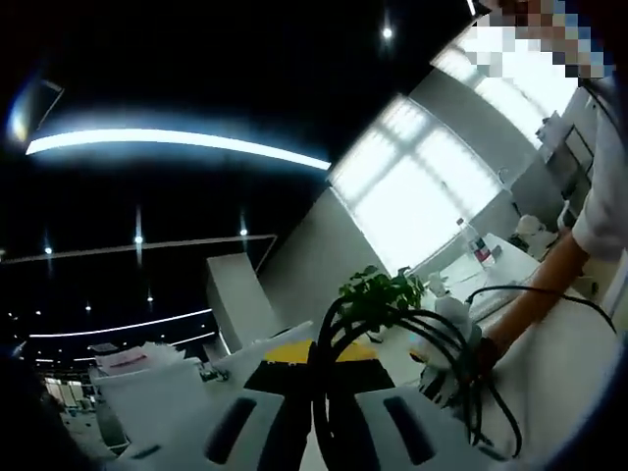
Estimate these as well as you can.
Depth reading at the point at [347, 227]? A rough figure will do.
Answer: The camera is 2.9 meters from the point at [347, 227].
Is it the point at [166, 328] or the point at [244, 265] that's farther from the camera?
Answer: That would be the point at [166, 328].
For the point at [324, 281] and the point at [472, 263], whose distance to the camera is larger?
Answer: The point at [324, 281] sits farther back.
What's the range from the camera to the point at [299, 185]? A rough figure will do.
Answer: Maybe 3.1 meters.
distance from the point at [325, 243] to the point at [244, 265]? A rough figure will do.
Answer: Just about 1.4 meters.
